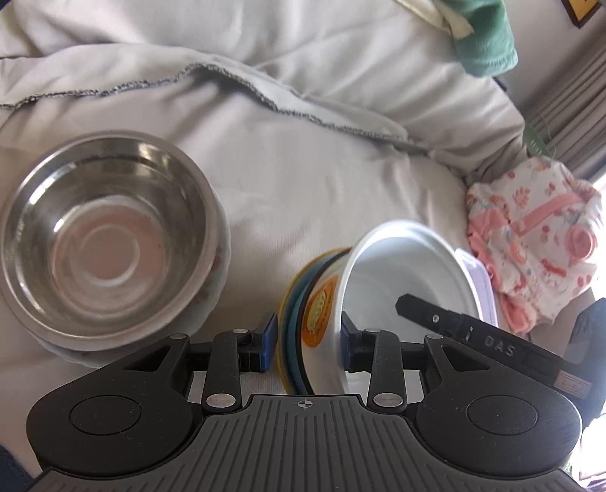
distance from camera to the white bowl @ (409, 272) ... 19.5 cm
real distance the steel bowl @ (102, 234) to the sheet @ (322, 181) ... 26.6 cm
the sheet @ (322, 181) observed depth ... 36.1 cm
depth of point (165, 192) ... 21.6 cm
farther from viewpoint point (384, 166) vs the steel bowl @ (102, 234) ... point (384, 166)
